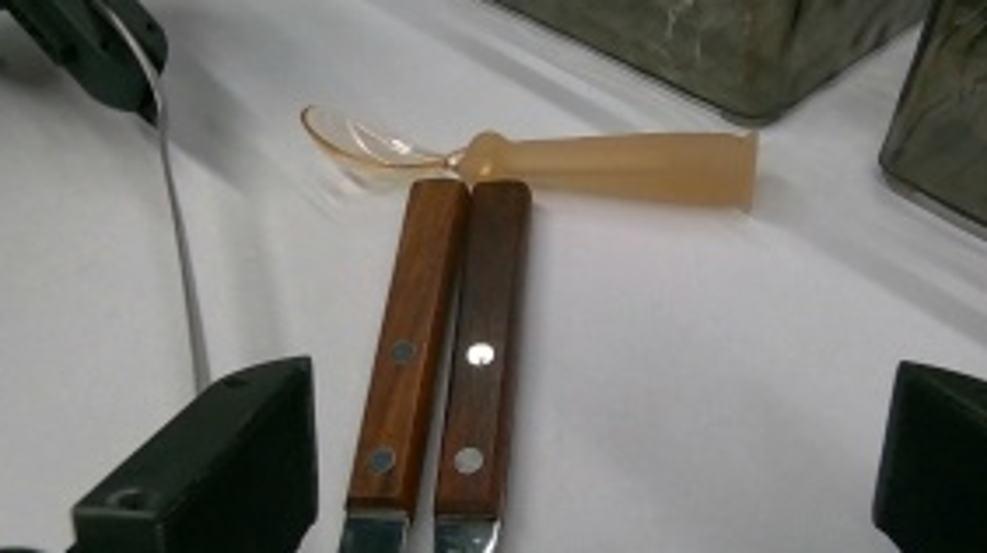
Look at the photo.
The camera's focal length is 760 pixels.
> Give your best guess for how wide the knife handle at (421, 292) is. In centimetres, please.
1.5 centimetres
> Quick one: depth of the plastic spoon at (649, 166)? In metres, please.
0.199 metres
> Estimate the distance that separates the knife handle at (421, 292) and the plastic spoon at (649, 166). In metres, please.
0.069 metres
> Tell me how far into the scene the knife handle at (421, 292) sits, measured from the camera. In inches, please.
7.1 inches
